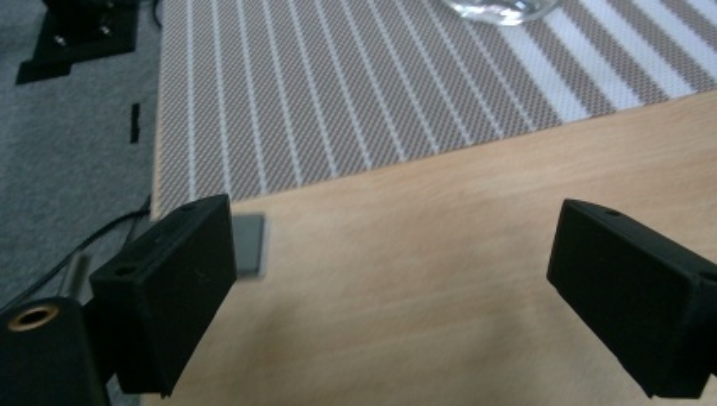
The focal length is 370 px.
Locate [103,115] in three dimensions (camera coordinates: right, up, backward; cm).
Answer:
(-68.3, 23.5, -97.6)

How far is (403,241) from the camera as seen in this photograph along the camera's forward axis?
119 mm

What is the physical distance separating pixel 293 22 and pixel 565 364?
175mm

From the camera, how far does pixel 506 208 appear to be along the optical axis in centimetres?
12.3

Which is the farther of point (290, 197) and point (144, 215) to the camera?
point (144, 215)

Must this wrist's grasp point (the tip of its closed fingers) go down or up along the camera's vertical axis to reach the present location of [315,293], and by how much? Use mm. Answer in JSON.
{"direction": "down", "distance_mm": 20}

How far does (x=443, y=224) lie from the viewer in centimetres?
12.2

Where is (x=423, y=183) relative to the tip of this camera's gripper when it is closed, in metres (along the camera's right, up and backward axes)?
(0.013, 0.014, -0.016)

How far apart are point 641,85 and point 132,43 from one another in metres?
1.316

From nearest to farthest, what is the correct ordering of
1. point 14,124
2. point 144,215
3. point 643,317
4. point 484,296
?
point 643,317 → point 484,296 → point 144,215 → point 14,124

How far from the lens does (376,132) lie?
0.462 feet

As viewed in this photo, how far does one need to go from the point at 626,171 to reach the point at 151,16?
56.01 inches

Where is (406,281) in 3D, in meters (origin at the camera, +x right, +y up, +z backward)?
(0.015, -0.024, -0.113)

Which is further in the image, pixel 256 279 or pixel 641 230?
pixel 256 279

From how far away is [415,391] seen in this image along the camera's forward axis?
3.88 inches

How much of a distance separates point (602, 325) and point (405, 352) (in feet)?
0.162

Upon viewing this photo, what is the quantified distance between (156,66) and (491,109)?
116.8 cm

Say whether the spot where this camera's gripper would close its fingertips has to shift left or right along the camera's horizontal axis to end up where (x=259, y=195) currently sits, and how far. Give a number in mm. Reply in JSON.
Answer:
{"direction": "left", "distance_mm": 45}

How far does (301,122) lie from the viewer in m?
0.145

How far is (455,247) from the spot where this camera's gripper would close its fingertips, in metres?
0.023

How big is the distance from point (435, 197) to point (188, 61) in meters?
0.128

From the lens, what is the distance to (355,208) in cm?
12.6

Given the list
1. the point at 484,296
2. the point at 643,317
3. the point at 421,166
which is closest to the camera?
the point at 643,317

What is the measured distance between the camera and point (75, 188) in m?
0.869

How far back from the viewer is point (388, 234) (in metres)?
0.121

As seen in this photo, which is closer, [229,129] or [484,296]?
[484,296]

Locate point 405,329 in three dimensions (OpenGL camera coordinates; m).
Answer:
(0.013, -0.036, -0.106)
